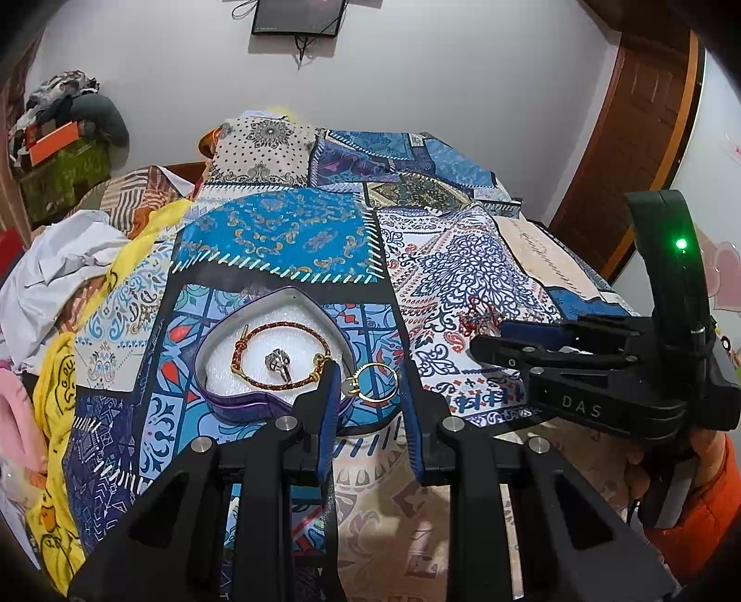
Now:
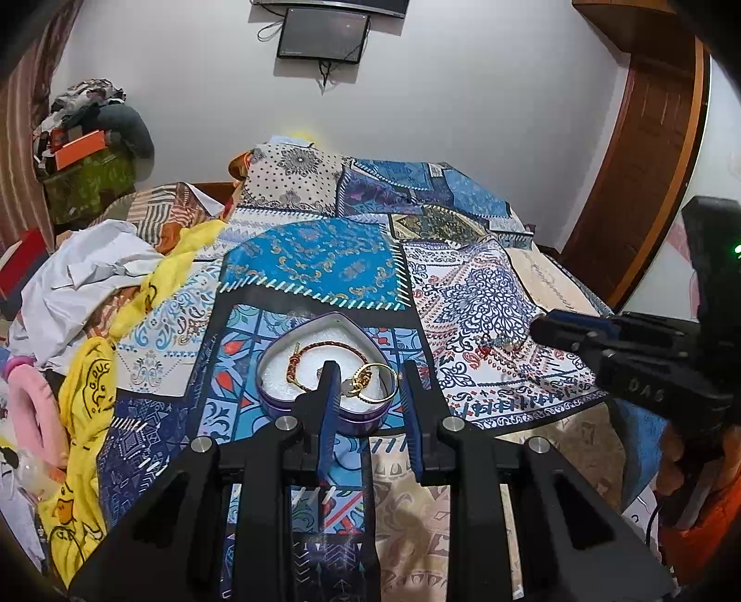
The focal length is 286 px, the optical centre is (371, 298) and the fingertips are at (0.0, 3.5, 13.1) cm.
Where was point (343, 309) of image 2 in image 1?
[304, 283]
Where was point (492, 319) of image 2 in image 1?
[479, 292]
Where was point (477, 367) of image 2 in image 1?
[461, 350]
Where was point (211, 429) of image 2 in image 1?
[156, 428]
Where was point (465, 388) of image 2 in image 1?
[447, 377]
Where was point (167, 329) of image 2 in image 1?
[119, 317]
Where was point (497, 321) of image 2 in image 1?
[485, 294]
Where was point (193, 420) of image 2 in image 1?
[138, 419]
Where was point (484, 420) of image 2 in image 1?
[471, 417]
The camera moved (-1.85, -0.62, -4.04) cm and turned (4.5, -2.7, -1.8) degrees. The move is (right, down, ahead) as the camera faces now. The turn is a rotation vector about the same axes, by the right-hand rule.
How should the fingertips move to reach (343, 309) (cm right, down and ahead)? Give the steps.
Match in image 1: (304, 283)
Lens distortion: small
Without the rotation = (304, 283) rotated by (-4.5, 2.7, 1.8) degrees = (318, 304)
Disparity in x = 318 - 343 = -25 px
Pixels from centre = 318 - 371 = -53 px
Depth = (focal length * move right - pixels from centre * move ahead) / disparity = (286 * (-1.85) - (-53) * (-4.04)) / (-25) = (-529.1 - 214.12) / (-25) = -743.22 / (-25) = 29.7 cm
Right of the camera = (x - centre x) * depth / focal length = (343 - 371) * 29.7 / 286 = -2.9 cm
Down from the camera = (y - centre y) * depth / focal length = (309 - 298) * 29.7 / 286 = 1.1 cm
Offset = (right, down, depth) - fingertips = (-2.9, 1.1, 29.7) - (0.0, 3.5, 13.1) = (-2.9, -2.4, 16.6) cm
Between the fingers? no
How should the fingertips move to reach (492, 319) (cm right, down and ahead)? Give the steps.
Match in image 1: (479, 292)
Lens distortion: small
Without the rotation = (479, 292) rotated by (-4.5, 2.7, 1.8) degrees = (495, 318)
Disparity in x = 495 - 492 = 3 px, too small to triangulate
Depth ~ 26.5 cm
Right of the camera ~ 12.0 cm
Down from the camera ~ 2.1 cm
Offset = (right, down, depth) - fingertips = (12.0, 2.1, 26.5) - (0.0, 3.5, 13.1) = (12.0, -1.4, 13.4) cm
Between the fingers? no
